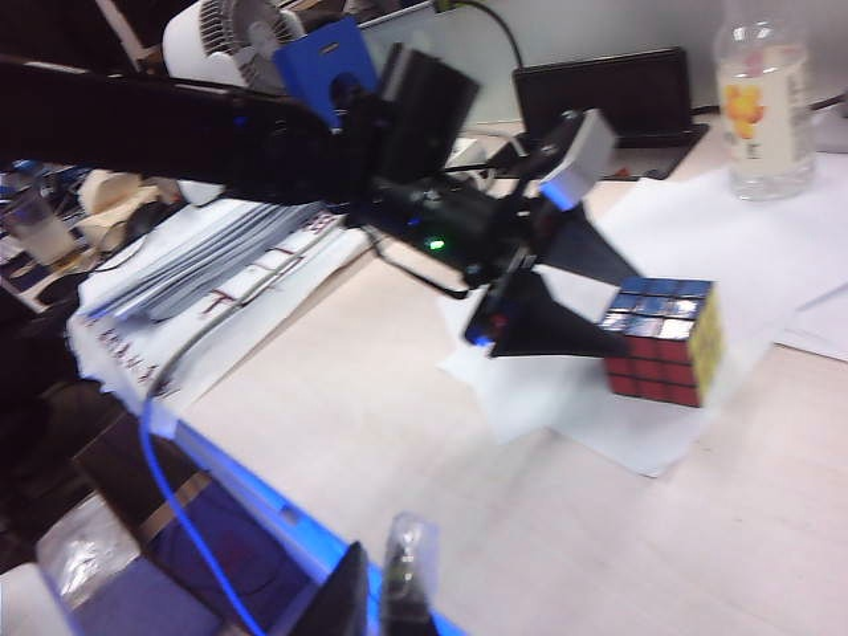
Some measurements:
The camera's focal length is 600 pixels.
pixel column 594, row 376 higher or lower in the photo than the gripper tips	Higher
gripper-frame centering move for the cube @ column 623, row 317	Right by 12.5cm / down by 11.8cm
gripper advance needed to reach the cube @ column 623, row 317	26.6cm
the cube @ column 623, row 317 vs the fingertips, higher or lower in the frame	Higher
